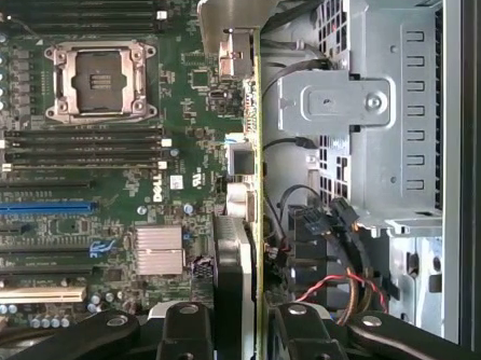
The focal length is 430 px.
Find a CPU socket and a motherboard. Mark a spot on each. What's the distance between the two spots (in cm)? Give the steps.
CPU socket: pixel (99, 78), depth ≈ 39.2 cm
Motherboard: pixel (86, 113), depth ≈ 39.1 cm
Difference across the image ≈ 3.5 cm
Depth difference = 39.2 - 39.1 = 0.1 cm
Straight-line distance = √(difference across the image² + depth difference²) = √(3.5² + 0.1²) = 3.5 cm
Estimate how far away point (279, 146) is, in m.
0.413
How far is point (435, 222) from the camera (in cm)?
28.4
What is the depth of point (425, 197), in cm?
32.7
